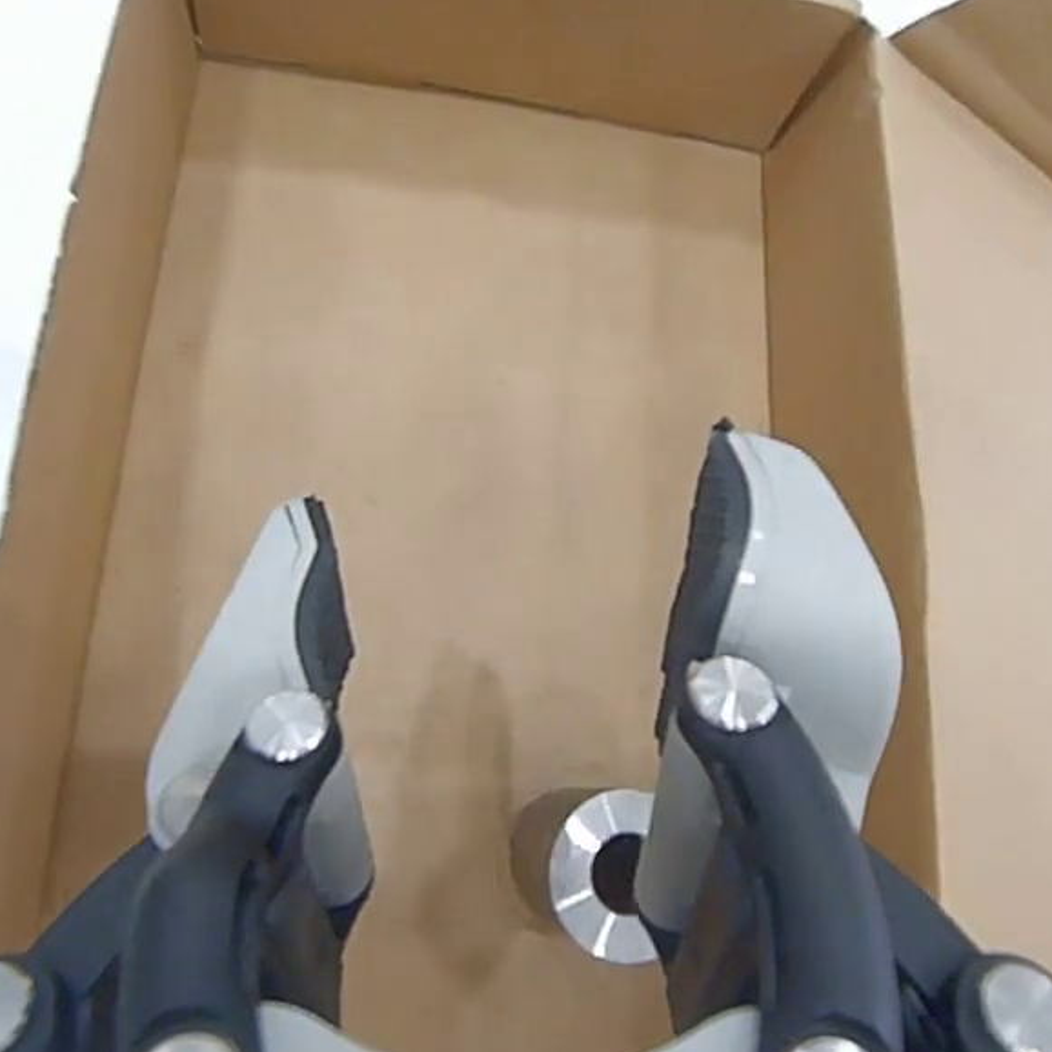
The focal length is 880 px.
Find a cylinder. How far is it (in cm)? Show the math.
Pixel: (576, 841)
Edge pixels: (580, 788), (585, 948)
Apparent size = sqrt((585 - 580)^2 + (948 - 788)^2) = 160 px
Real size: about 3.5 cm
Distance from the camera = focal length * real size / apparent size = 880 * 3.5 / 160 = 19.2 cm
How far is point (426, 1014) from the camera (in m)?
0.232
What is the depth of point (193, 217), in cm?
27.3
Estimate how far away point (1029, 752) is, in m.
0.226
